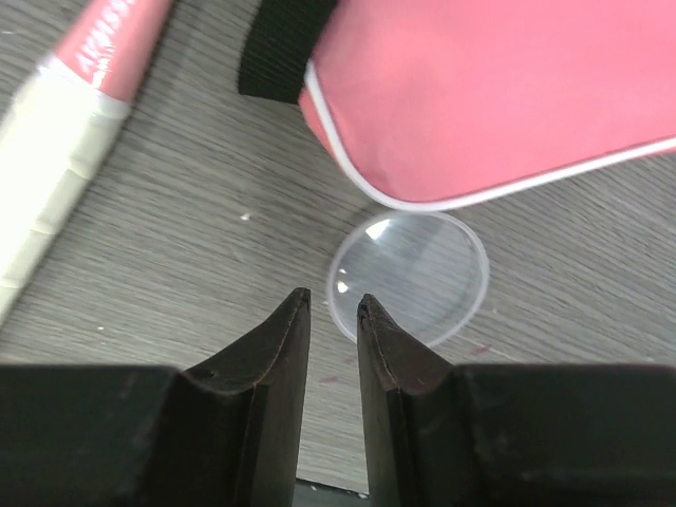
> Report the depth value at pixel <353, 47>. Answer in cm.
11.0 centimetres
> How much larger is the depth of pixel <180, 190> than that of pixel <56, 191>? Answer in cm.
2.3 centimetres
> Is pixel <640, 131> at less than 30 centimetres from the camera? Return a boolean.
true
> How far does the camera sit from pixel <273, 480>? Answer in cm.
7.5 centimetres
